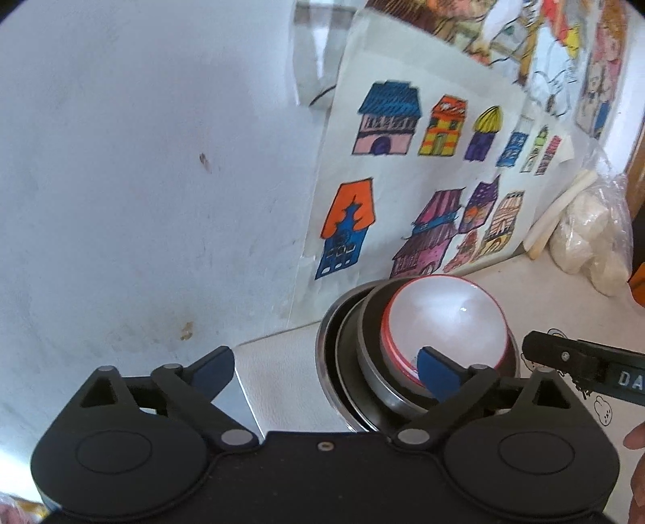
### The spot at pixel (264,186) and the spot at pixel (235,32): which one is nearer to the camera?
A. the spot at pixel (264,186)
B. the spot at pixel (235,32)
B

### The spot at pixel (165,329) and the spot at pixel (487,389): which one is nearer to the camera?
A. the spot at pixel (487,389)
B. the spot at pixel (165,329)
A

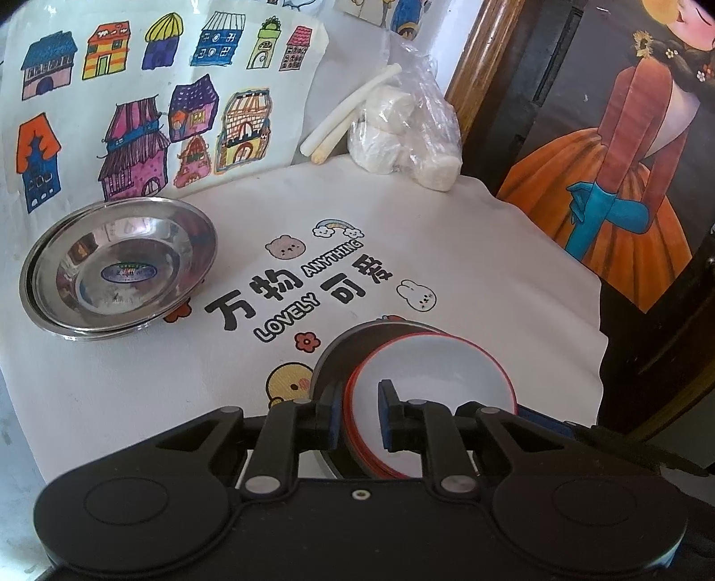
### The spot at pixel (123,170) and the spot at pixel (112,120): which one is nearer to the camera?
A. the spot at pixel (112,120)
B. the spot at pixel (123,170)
A

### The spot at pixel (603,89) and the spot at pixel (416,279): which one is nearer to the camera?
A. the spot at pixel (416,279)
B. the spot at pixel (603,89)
A

